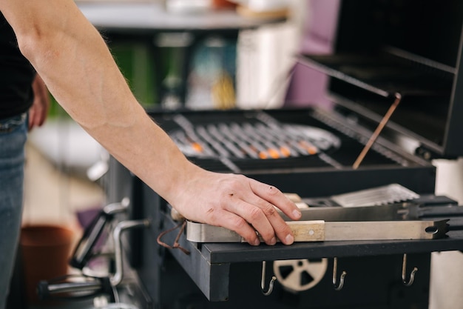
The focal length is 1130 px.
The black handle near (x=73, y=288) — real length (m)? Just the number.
0.12
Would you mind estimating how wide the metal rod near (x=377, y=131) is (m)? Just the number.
0.01
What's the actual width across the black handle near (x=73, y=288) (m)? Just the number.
0.03
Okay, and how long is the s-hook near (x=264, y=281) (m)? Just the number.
0.05
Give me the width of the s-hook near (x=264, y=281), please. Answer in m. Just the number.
0.02
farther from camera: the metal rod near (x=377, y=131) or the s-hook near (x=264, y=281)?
metal rod
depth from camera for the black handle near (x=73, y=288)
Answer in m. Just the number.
1.88
